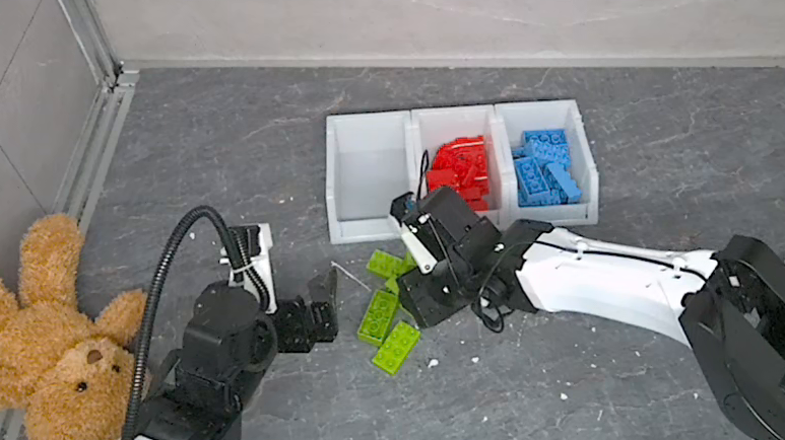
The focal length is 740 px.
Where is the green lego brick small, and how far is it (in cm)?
(394, 356), 90.8 cm
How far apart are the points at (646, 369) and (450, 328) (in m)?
0.245
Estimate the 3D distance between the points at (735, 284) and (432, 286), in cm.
35.8
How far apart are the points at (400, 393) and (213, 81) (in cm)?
60.6
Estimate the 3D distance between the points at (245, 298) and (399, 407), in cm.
30.7
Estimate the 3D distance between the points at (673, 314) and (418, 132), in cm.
55.5
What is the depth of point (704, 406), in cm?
87.6
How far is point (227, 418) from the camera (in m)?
0.651
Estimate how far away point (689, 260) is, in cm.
56.4
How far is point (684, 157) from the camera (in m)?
1.117
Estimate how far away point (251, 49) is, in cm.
125.9
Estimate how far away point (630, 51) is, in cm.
126.0
